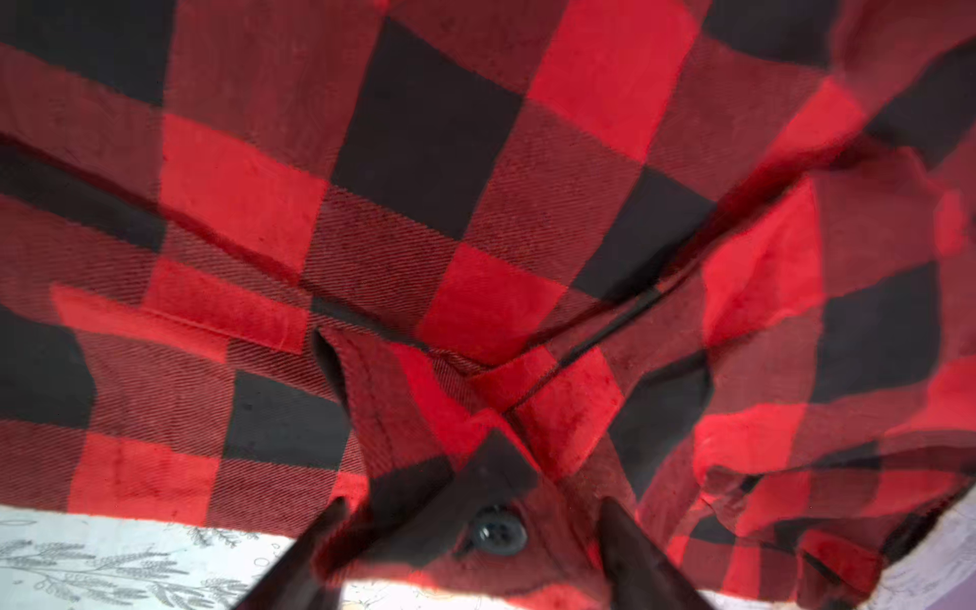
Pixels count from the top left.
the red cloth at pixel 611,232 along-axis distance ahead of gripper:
45 millimetres
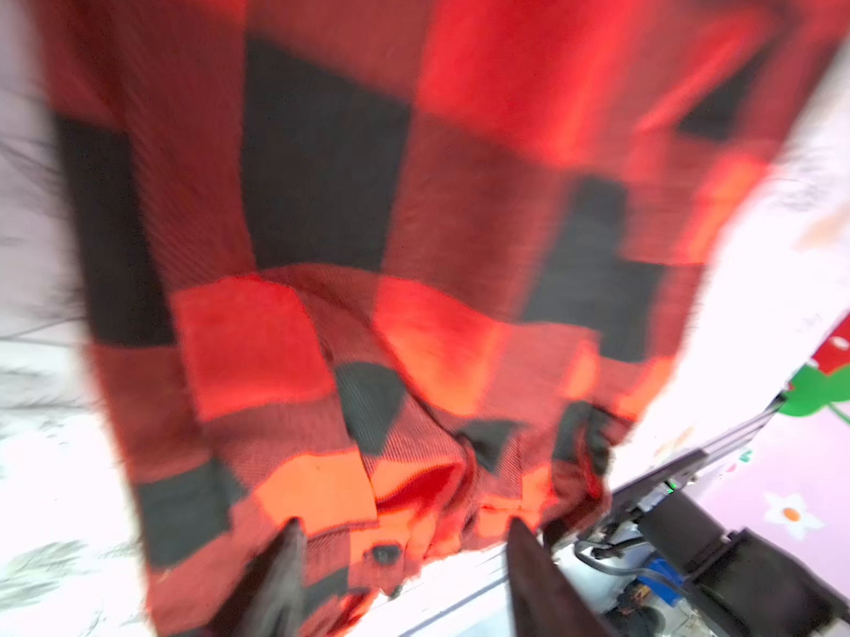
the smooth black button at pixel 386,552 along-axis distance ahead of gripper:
34 millimetres
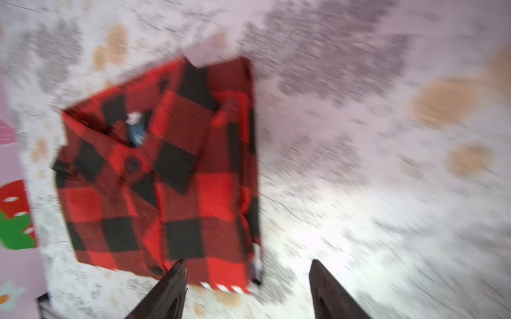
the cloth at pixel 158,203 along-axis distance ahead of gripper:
86 millimetres
